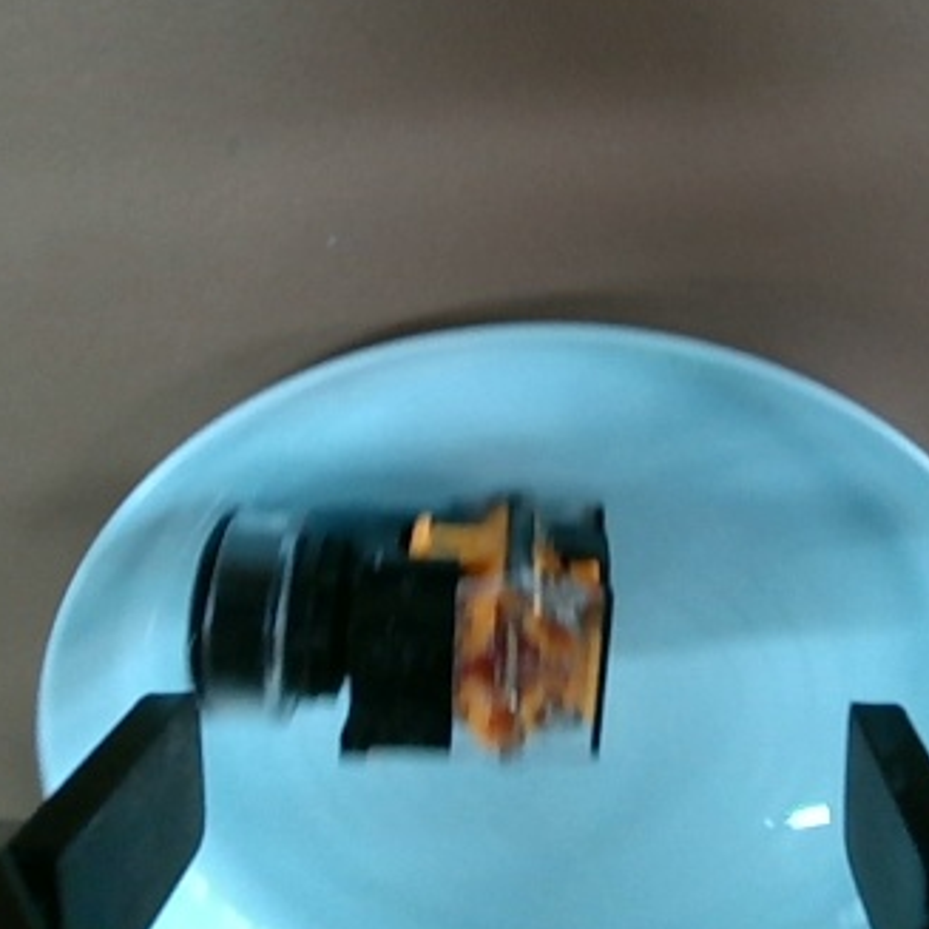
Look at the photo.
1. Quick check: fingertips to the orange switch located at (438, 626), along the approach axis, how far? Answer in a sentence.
The fingertips would come level with the orange switch located at (438, 626) after a forward move of 1.5 cm.
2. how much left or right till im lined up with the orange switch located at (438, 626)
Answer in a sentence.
The horizontal offset in the image from the tool tip to the orange switch located at (438, 626) is 1.6 cm to the left.
